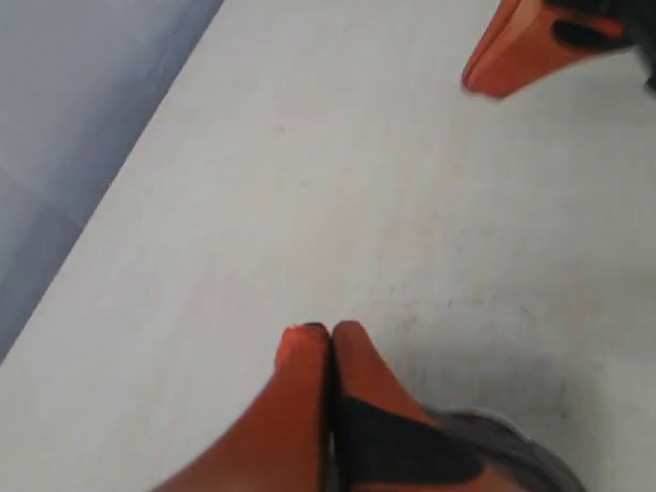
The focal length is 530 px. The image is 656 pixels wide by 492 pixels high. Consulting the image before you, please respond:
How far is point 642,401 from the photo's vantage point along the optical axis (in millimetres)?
324

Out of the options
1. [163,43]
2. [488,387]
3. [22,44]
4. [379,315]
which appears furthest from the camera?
[163,43]

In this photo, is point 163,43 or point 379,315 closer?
point 379,315

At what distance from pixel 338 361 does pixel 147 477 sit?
353 millimetres

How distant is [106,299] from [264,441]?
46.4cm

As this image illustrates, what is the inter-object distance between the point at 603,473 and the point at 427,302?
148mm

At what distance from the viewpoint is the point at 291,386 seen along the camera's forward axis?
8.8cm

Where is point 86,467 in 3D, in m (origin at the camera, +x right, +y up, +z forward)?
(-0.181, -0.166, 0.410)

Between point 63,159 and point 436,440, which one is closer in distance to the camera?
point 436,440

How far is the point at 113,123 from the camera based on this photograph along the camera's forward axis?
2.092 ft

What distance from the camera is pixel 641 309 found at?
35.1 centimetres

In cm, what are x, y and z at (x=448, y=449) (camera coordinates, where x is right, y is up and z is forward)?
(1.6, -2.6, 7.1)

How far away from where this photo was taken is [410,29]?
575mm

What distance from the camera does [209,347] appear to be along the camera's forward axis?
0.43 metres

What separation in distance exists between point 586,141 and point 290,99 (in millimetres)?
296

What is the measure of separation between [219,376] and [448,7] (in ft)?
1.48

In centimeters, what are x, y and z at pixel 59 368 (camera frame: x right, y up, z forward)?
(-23.1, -10.5, 46.6)

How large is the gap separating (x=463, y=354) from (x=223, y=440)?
0.32 meters

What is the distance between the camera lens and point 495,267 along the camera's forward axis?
0.40 meters

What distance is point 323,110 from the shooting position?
547 millimetres

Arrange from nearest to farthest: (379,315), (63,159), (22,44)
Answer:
(379,315)
(22,44)
(63,159)

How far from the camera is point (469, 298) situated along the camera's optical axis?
390mm

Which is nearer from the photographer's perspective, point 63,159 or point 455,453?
point 455,453
